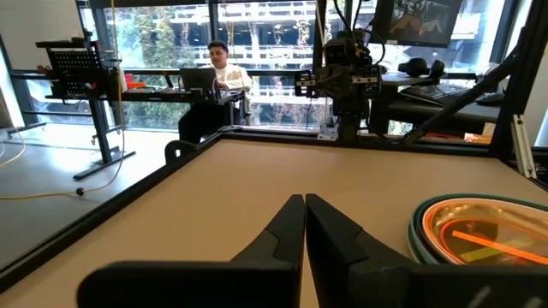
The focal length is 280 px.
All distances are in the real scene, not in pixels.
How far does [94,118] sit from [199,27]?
140.6 cm

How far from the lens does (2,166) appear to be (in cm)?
264.5

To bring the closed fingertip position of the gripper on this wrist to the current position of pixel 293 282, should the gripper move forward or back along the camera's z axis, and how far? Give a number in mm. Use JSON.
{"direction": "back", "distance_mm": 74}

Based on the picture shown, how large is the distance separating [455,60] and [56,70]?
357.9 cm

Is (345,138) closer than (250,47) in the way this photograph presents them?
Yes

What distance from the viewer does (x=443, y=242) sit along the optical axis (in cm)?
32.6

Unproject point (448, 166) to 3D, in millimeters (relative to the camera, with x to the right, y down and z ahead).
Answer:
(393, 22, 630)

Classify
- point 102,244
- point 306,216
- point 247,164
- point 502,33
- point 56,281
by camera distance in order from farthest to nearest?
point 502,33
point 247,164
point 102,244
point 56,281
point 306,216

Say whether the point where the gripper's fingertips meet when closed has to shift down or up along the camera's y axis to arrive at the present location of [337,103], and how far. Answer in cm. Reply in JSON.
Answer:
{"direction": "up", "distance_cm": 15.2}

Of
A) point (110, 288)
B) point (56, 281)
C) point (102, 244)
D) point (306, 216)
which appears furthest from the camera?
point (102, 244)

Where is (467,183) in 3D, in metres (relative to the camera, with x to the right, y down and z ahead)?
(0.379, 0.053, 0.546)

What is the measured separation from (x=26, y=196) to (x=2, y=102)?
2113 mm

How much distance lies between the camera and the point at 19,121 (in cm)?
350.8

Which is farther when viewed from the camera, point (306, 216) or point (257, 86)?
point (257, 86)

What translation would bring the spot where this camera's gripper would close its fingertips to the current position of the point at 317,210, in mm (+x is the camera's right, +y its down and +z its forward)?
(3, -2, -21)

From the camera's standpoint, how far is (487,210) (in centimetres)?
36.5

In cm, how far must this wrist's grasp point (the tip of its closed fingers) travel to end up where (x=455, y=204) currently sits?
35.7

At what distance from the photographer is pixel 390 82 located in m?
0.986

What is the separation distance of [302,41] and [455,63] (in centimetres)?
159.1

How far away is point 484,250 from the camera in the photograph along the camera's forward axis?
31.6 cm

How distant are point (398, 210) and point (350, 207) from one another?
0.080 metres

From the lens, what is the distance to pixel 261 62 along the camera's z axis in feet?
9.589

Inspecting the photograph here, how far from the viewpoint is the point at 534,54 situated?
55.3 cm

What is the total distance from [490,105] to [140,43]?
3322mm

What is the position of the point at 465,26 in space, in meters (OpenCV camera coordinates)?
(1.865, -1.283, 2.708)

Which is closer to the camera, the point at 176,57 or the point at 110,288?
the point at 110,288

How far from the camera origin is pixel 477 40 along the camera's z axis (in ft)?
8.919
